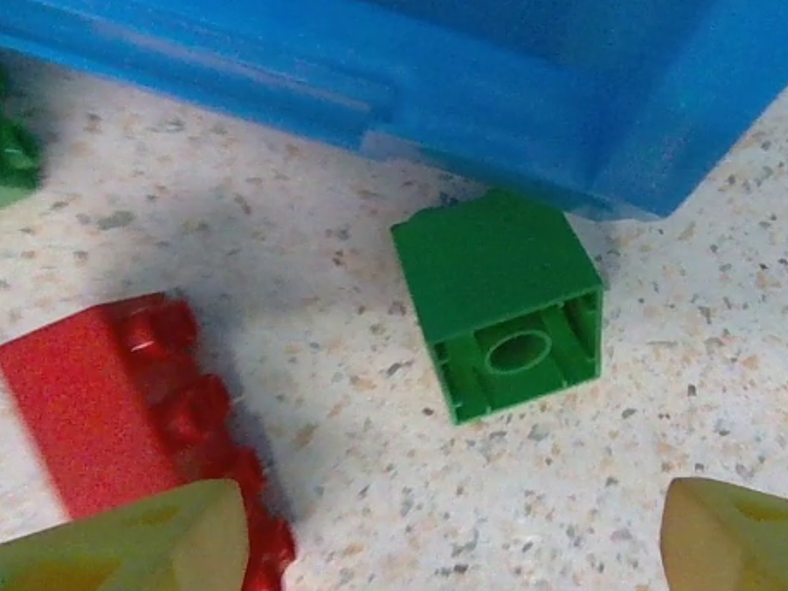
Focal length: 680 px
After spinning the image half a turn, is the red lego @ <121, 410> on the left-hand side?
No.
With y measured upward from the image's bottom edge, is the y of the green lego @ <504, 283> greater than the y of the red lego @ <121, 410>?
Yes.
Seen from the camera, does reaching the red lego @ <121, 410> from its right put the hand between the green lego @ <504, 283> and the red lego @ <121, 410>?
Yes.
